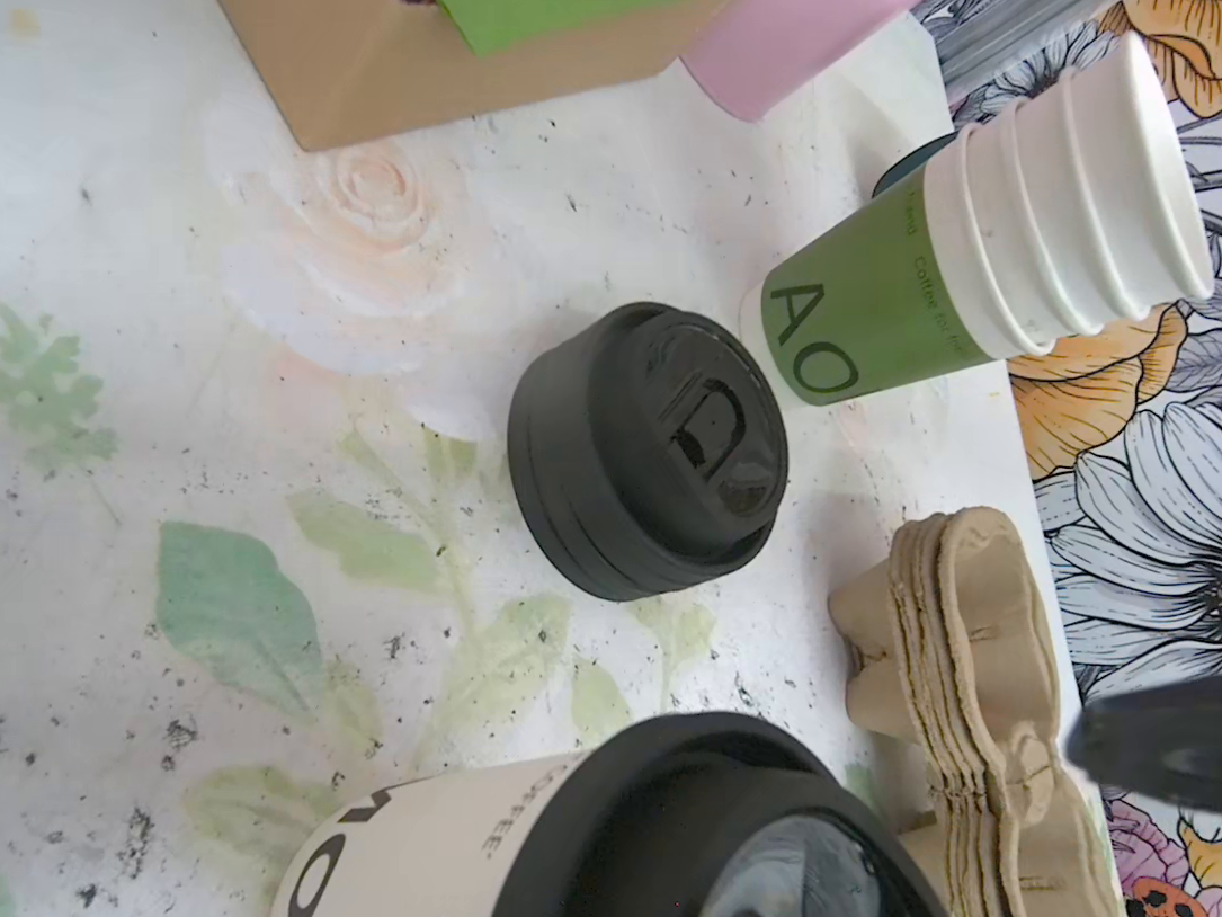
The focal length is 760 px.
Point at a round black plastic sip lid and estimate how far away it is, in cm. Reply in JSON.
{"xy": [643, 434], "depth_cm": 21.9}
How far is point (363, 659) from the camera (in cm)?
20.1
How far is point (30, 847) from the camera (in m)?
0.15
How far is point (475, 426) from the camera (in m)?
0.24
